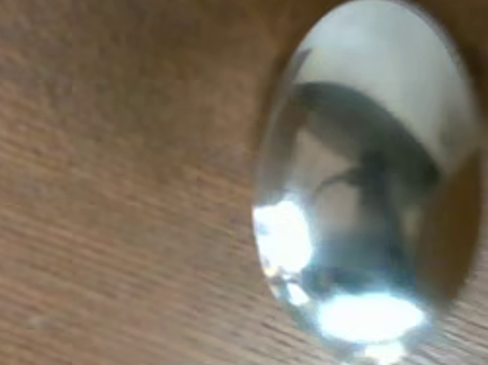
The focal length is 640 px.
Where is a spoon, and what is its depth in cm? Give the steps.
Pixel: (367, 202)
Edges: (263, 262), (470, 266)
Size in the image = sqrt((470 - 263)^2 + (266 - 262)^2) = 207 px
Actual size ≈ 3.8 cm
Depth = focal length * actual size / size in the image = 640 * 3.8 / 207 = 11.7 cm
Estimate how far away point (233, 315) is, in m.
0.134
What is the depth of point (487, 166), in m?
0.123
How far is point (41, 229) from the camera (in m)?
0.131
